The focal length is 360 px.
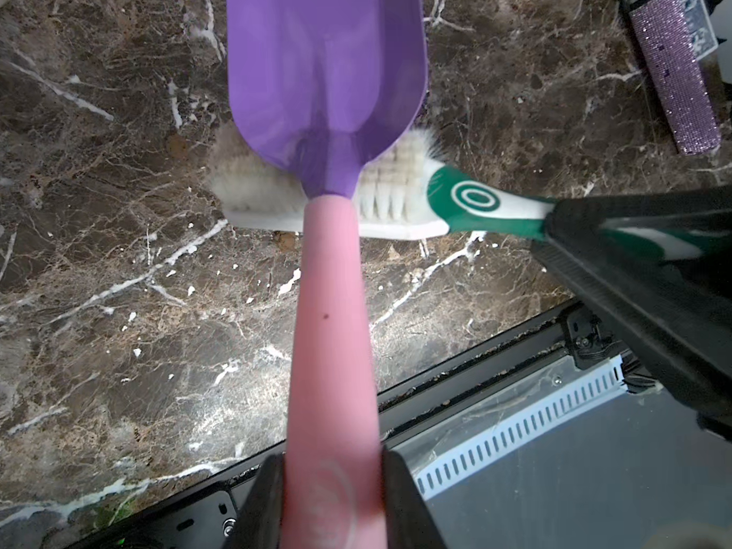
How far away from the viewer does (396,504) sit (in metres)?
0.07

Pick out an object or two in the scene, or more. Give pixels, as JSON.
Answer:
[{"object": "hand trowel", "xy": [323, 56]}]

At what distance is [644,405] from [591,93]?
37.6 cm

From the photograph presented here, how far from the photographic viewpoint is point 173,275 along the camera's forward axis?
311 millimetres

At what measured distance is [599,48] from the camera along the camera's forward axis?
18.22 inches

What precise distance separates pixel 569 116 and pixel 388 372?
354 millimetres

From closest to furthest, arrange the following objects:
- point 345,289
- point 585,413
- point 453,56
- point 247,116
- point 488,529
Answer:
1. point 345,289
2. point 247,116
3. point 453,56
4. point 488,529
5. point 585,413

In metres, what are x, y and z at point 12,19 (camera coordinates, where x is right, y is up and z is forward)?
(-0.292, 0.198, 0.257)

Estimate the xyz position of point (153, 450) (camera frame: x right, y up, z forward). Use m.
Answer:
(-0.198, -0.153, 0.314)

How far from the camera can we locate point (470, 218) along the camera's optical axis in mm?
136

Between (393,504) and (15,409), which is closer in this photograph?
(393,504)

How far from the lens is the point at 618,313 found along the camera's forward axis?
141 millimetres

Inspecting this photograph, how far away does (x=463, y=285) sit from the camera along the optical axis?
416 millimetres

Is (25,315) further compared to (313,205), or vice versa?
(25,315)

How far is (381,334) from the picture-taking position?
38.5cm

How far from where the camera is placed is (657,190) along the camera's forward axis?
0.51 meters

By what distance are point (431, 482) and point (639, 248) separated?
0.35 meters

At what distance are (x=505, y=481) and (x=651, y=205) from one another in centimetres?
40.3
